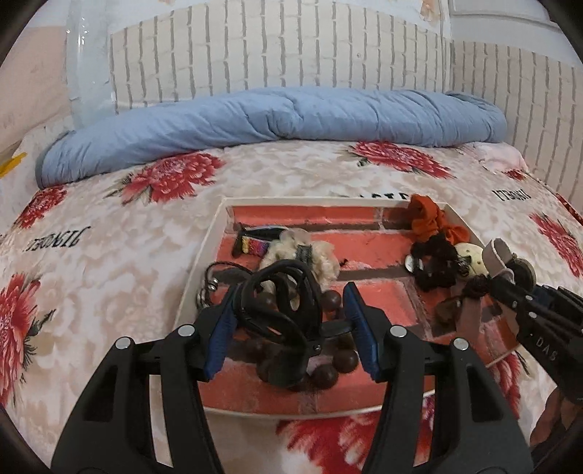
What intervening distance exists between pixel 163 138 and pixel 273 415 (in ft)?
2.099

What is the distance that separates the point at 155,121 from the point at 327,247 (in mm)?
619

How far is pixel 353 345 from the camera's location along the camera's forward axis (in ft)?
0.494

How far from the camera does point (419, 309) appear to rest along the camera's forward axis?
182 millimetres

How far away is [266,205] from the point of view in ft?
0.933

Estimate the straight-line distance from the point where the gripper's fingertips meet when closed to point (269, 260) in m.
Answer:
0.070

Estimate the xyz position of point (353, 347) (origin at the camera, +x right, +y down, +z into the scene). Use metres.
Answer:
(0.047, 0.087, 0.150)

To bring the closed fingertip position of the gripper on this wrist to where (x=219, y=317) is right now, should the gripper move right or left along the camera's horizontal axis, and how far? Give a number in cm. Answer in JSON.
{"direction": "left", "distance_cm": 3.0}

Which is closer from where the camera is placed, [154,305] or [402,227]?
[154,305]

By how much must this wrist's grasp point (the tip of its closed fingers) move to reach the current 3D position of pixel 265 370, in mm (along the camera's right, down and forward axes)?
(-17, 59, 1)

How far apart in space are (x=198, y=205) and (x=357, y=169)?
12.50 inches

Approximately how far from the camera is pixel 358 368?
0.144 m

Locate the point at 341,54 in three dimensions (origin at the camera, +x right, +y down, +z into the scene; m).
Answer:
(0.236, -0.826, 0.788)

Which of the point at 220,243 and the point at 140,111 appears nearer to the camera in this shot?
the point at 220,243

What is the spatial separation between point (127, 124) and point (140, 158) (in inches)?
5.57

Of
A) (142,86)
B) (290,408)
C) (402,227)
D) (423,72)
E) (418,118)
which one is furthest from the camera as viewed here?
(423,72)

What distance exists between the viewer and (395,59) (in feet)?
2.665

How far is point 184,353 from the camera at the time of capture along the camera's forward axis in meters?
0.062

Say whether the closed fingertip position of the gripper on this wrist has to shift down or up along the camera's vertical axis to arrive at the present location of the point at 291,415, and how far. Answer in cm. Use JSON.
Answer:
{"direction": "down", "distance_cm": 8.2}

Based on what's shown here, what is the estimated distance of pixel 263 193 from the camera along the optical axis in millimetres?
359

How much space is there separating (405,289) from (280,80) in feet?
3.227

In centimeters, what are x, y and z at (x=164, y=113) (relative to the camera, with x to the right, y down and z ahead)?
(-38.3, -35.8, 53.1)

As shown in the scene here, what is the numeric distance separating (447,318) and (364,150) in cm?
50.3

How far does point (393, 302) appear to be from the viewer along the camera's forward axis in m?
0.192

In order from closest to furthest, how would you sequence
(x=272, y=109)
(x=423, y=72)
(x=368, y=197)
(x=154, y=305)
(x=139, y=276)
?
1. (x=154, y=305)
2. (x=139, y=276)
3. (x=368, y=197)
4. (x=272, y=109)
5. (x=423, y=72)

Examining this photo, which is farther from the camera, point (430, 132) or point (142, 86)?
point (142, 86)

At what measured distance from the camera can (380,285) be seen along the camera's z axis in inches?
8.22
